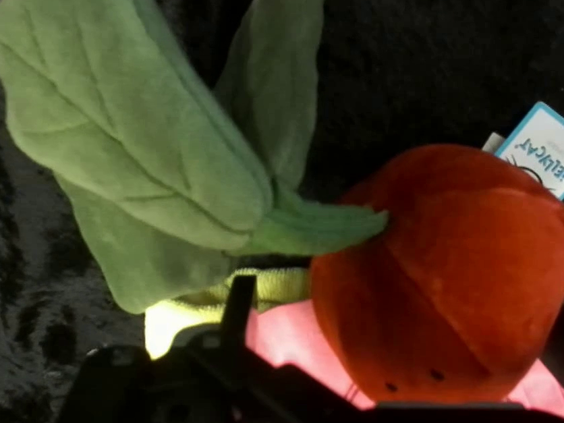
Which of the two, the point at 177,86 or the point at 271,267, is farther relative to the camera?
the point at 271,267

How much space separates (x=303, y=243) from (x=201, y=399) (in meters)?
0.042

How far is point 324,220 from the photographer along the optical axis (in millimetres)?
115

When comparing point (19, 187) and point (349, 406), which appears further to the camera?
point (19, 187)

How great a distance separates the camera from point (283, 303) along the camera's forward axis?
0.619 ft

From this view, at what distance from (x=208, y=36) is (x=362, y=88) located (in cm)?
5.8

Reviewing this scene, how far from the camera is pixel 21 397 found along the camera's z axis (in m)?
0.288

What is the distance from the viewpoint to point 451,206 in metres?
0.118

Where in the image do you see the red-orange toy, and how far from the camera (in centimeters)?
[451, 268], 11.2 centimeters

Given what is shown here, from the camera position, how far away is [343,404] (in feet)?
0.283

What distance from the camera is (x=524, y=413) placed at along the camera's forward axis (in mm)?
92

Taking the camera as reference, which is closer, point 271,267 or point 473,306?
point 473,306

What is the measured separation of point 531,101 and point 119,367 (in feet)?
0.514

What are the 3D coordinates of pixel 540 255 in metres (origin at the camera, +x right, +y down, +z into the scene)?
(0.059, 0.010, 0.111)

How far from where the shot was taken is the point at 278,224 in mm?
107

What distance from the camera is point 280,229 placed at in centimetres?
10.8

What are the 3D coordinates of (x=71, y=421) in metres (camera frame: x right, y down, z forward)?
(-0.038, 0.038, 0.089)

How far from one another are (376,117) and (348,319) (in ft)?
0.273
